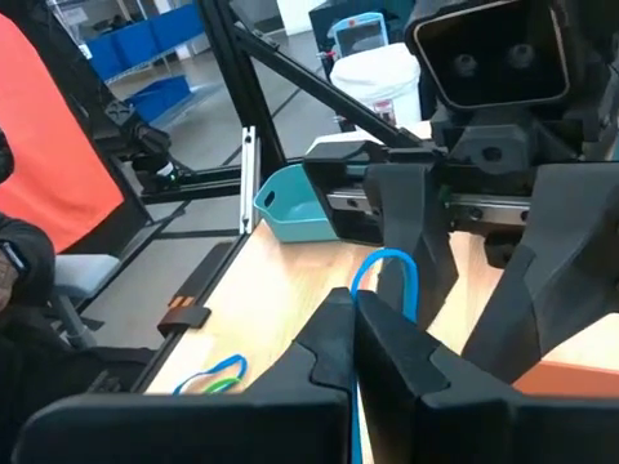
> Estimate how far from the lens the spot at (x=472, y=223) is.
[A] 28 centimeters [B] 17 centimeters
[B] 17 centimeters
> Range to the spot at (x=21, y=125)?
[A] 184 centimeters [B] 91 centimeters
[A] 184 centimeters
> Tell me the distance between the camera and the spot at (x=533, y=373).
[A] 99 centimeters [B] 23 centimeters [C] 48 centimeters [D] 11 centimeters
[B] 23 centimeters
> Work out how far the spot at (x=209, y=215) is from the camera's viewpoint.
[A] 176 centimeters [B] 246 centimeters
[B] 246 centimeters
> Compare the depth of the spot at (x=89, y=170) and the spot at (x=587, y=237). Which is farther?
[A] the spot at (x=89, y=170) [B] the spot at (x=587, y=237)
[A] the spot at (x=89, y=170)
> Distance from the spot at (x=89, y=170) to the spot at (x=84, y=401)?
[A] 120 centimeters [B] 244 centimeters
[B] 244 centimeters
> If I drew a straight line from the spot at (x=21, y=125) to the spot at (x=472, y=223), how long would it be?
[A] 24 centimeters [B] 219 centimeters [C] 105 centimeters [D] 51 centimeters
[B] 219 centimeters
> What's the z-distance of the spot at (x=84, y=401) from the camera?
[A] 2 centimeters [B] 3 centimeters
[B] 3 centimeters
